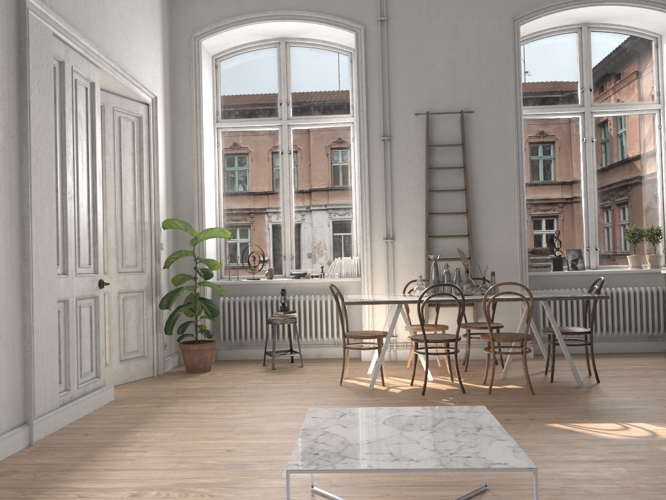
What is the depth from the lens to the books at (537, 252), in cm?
679.4
